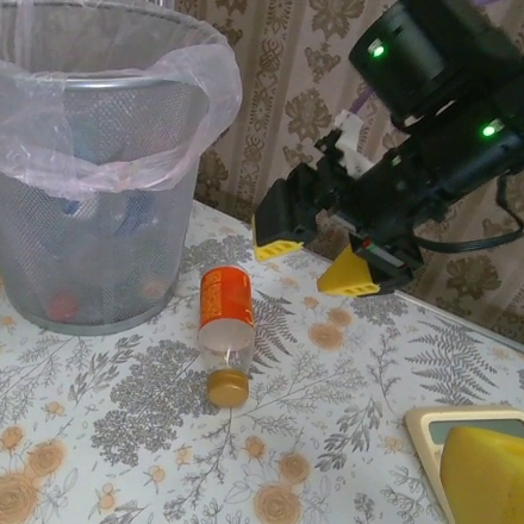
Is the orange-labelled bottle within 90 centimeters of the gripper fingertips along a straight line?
yes
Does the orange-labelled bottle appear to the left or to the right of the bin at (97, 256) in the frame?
right
